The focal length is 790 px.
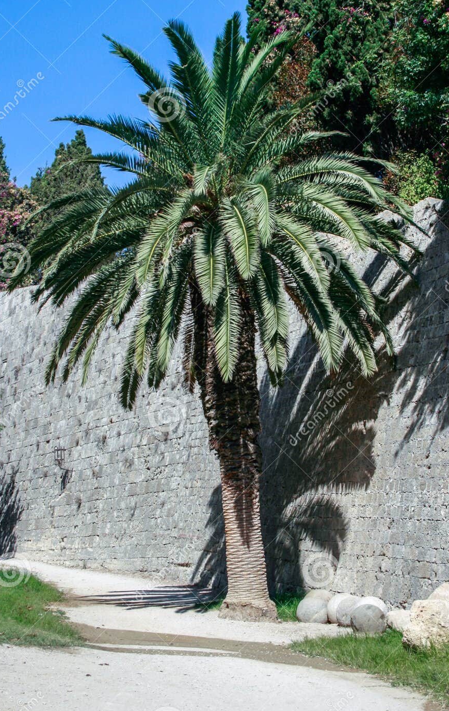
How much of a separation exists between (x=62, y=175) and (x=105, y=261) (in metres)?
26.8

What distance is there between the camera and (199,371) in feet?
35.4

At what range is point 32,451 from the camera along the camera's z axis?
20.6 metres

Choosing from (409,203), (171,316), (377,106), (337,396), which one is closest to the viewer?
(171,316)

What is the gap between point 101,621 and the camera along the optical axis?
33.4 feet

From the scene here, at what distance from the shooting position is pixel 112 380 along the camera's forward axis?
1798cm

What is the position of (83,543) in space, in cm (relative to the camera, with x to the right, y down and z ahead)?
(-308, 413, 1752)

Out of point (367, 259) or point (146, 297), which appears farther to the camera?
point (367, 259)

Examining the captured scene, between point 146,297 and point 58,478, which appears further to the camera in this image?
point 58,478

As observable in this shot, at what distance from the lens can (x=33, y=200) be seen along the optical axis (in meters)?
32.8

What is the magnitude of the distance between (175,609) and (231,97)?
691 centimetres

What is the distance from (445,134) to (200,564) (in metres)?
8.21

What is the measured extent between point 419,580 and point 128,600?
4862 mm

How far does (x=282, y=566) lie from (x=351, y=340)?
13.2 ft

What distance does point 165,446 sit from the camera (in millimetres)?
15719

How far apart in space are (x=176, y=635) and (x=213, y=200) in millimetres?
5248

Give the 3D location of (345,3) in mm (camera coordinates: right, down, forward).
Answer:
(2767, -8055, 18019)

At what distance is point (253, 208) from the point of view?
9.37 m

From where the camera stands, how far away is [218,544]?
13515 mm

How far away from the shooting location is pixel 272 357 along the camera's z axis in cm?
927

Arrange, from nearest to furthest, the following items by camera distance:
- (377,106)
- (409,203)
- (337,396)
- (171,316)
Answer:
(171,316)
(337,396)
(409,203)
(377,106)

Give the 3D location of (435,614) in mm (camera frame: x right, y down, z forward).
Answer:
(1929, 2372, 7229)
